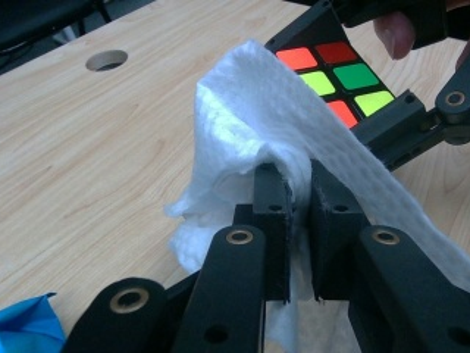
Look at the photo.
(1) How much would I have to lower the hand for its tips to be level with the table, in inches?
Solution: roughly 3.9 inches
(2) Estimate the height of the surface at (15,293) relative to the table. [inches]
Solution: roughly 0.0 inches
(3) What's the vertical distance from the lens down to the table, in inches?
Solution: roughly 7.4 inches
